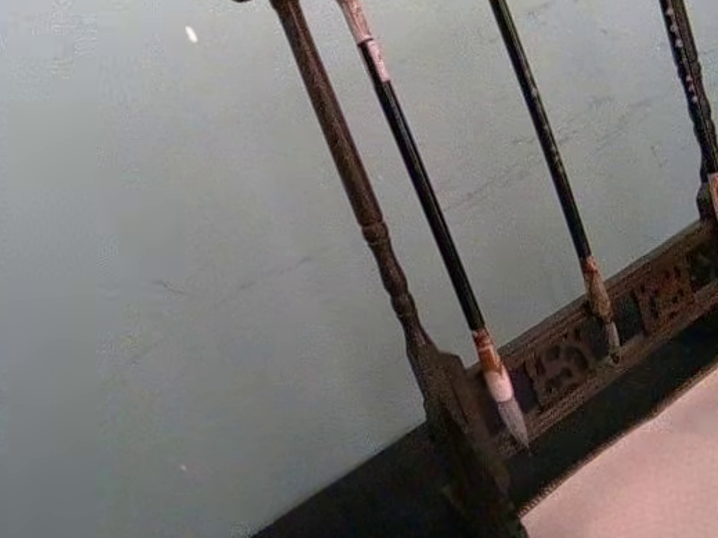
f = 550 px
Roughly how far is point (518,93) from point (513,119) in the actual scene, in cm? 2.2 cm
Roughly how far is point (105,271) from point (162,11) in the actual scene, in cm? 17.7 cm
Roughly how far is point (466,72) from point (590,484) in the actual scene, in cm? 30.6 cm
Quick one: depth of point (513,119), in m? 0.452 m
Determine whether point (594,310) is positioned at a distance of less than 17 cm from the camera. no
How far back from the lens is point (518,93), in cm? 44.6 cm
